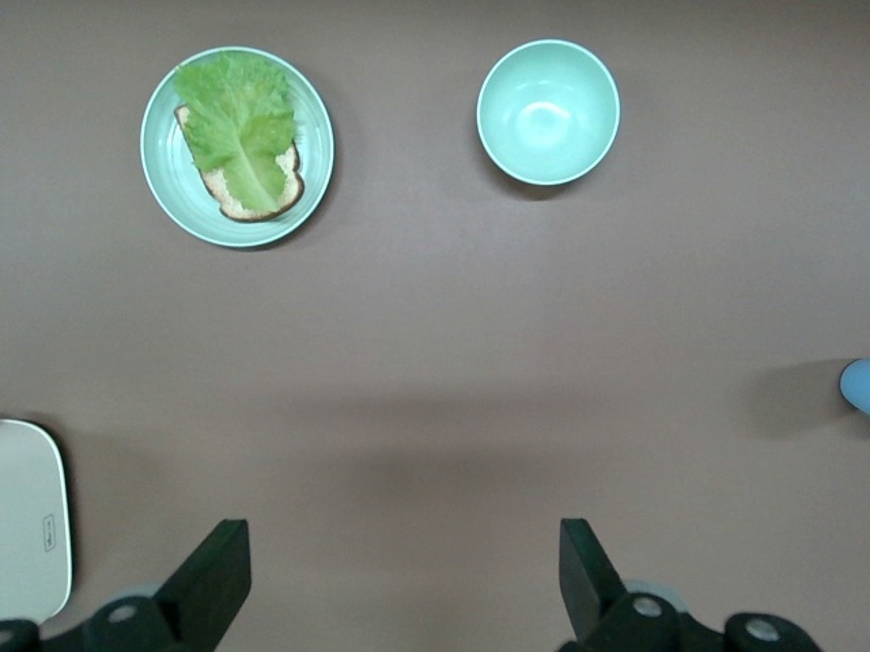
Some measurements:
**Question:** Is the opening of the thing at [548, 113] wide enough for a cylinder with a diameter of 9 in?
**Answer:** No

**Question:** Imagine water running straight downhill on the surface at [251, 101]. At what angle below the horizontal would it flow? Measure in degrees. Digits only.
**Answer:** 15

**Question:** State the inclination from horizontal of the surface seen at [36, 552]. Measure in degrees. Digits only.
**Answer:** 21

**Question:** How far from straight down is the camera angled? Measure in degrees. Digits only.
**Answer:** 6

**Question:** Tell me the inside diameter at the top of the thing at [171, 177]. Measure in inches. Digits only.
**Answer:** 7

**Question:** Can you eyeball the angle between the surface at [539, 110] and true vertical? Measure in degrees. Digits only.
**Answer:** 80

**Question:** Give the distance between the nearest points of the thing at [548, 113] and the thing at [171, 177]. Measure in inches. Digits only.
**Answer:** 6

